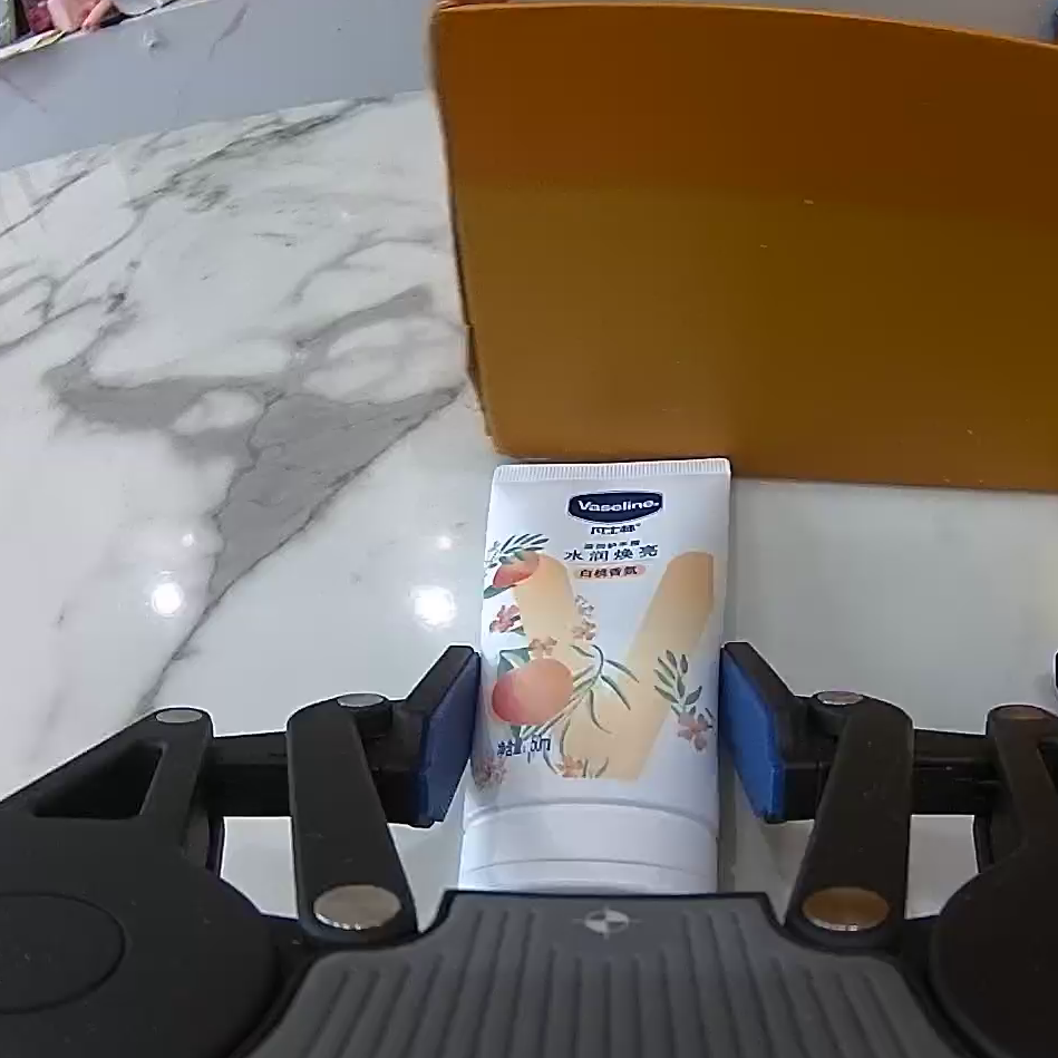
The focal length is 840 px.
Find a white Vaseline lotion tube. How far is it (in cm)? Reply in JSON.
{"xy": [602, 570], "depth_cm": 16.3}
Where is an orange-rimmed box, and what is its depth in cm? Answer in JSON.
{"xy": [788, 203], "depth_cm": 15.0}
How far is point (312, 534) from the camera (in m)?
0.199
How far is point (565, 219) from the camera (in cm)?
15.8
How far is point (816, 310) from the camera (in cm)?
16.7
